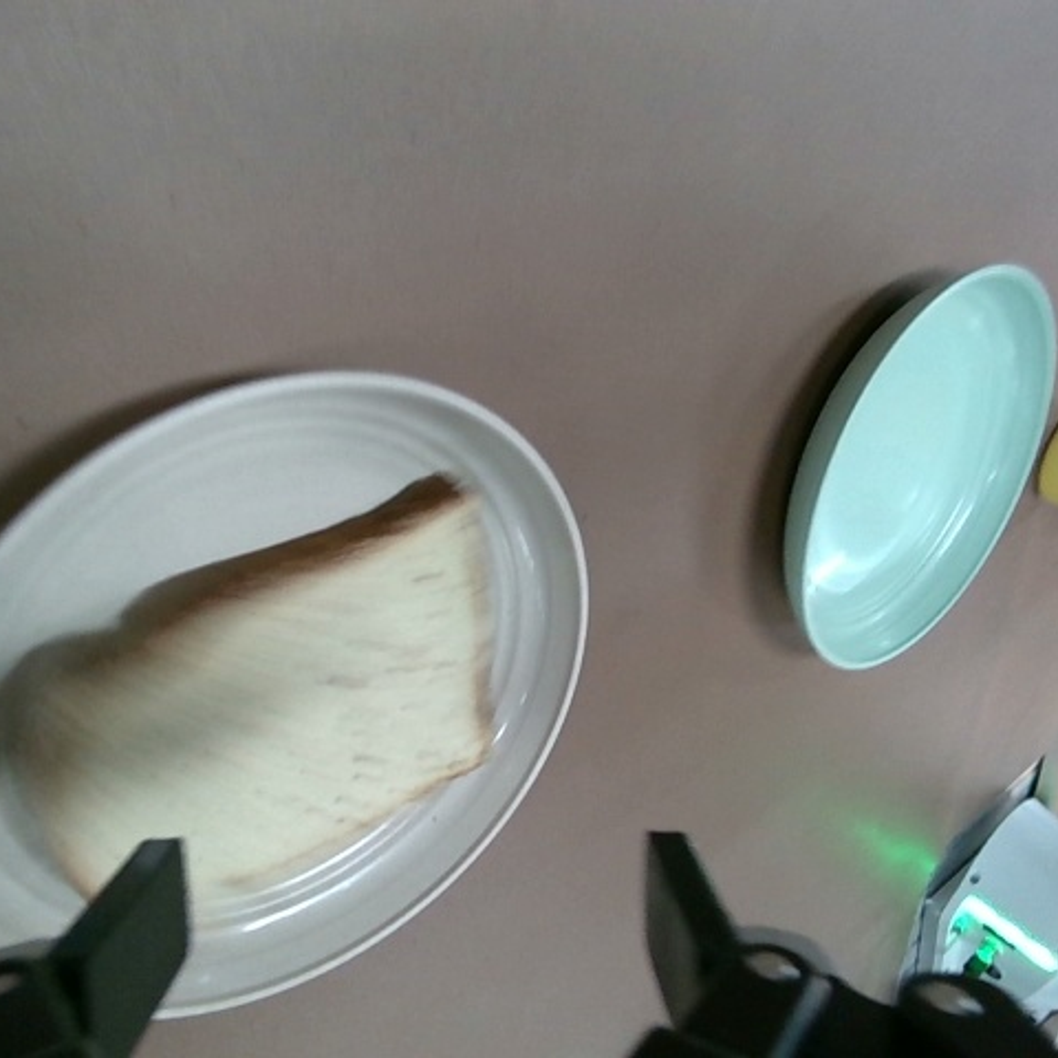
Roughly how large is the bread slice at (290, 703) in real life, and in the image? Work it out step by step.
Actual size: about 13.7 cm
Edge pixels: (34, 806), (490, 623)
Apparent size = sqrt((490 - 34)^2 + (806 - 623)^2) = 491 px
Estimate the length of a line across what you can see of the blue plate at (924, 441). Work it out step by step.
Actual size: about 19.2 cm
Edge pixels: (821, 653), (1014, 266)
Apparent size = sqrt((1014 - 821)^2 + (653 - 266)^2) = 432 px
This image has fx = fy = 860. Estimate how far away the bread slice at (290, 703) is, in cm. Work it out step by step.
Depth = focal length * actual size / apparent size = 860 * 13.7 / 491 = 24.0 cm
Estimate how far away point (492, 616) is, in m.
0.286
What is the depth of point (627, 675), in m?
0.364
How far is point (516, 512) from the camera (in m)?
0.273
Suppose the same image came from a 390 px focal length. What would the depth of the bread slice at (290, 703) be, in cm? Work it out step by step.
Depth = focal length * actual size / apparent size = 390 * 13.7 / 491 = 10.9 cm
